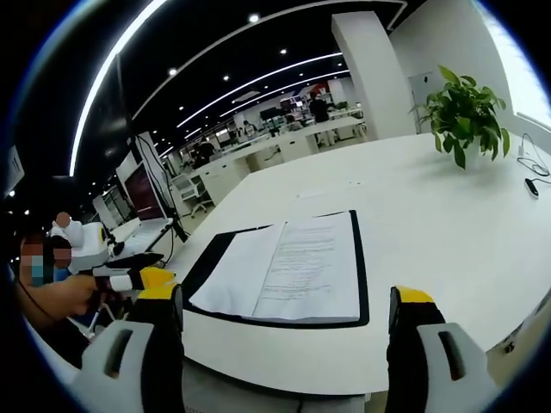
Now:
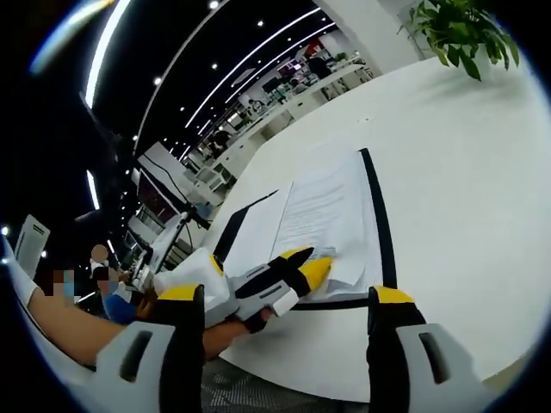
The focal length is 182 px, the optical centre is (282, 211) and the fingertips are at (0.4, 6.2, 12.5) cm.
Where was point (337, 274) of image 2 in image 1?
[323, 306]
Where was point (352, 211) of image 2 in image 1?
[340, 261]
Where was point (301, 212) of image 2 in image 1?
[294, 252]
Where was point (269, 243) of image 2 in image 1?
[261, 271]
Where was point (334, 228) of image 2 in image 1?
[323, 271]
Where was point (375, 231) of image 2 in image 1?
[356, 280]
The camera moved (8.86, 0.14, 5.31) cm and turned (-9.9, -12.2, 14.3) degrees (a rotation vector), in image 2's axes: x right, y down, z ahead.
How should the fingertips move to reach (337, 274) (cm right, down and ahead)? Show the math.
In image 1: (323, 306)
Lens distortion: too large to triangulate
Depth: about 20.0 cm
Right of the camera: about 6.5 cm
Down from the camera: about 7.6 cm
Offset = (right, down, depth) - fingertips = (6.5, 7.6, 20.0) - (0.4, 6.2, 12.5) = (6.1, 1.4, 7.5) cm
Is that point where the fingertips would close? no
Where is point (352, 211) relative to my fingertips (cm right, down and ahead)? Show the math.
In image 1: (340, 261)
Lens distortion: small
Corrected for the turn = (340, 261) rotated by (9.9, 12.2, -14.3) degrees = (392, 210)
Disparity in x = 392 - 352 = 40 px
Pixels from centre = 392 - 282 = 110 px
Depth = (focal length * move right - pixels from centre * move ahead) / disparity = (182 * 8.86 - 110 * 5.31) / 40 = (1612.52 - 584.1) / 40 = 1028.42 / 40 = 25.7 cm
Right of the camera: about 10.5 cm
Down from the camera: about 0.0 cm
Offset = (right, down, depth) - fingertips = (10.5, 0.0, 25.7) - (0.4, 6.2, 12.5) = (10.1, -6.2, 13.2) cm
Is that point where the fingertips would close? no
